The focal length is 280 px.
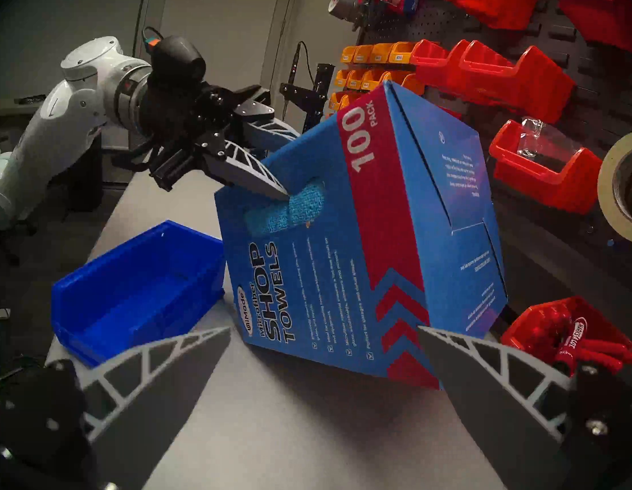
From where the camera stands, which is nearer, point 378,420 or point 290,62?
point 378,420

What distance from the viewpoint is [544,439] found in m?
0.044

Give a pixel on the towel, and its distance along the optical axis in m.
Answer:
(296, 212), 0.216 m

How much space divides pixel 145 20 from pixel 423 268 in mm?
2676

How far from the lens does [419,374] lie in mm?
156

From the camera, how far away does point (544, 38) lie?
1.184 feet

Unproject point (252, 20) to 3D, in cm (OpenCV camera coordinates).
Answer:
(-50.9, -178.0, 200.2)

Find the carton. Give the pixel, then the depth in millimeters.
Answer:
[398,232], 159 millimeters

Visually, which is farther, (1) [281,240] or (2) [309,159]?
(1) [281,240]

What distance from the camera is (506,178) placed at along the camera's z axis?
1.025 ft

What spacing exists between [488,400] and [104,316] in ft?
1.214

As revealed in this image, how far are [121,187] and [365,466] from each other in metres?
2.946

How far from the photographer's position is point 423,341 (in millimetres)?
102

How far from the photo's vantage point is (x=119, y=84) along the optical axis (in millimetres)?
243

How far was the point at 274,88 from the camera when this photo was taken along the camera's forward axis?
2.313 m

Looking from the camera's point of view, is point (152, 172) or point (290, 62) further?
point (290, 62)

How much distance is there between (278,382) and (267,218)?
6.99 inches

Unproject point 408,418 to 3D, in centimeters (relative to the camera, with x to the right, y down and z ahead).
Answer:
(10.3, 19.4, 28.4)

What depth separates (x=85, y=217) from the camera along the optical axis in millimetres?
1946
